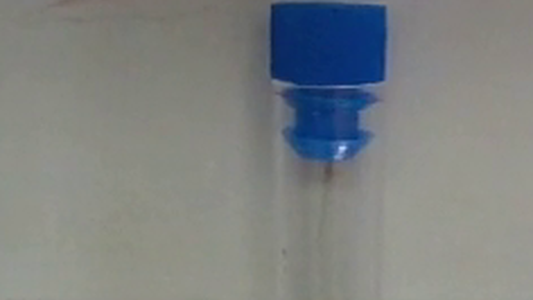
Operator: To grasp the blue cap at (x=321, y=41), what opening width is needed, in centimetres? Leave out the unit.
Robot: 1.5
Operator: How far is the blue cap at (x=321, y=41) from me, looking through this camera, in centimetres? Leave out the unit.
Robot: 11.5
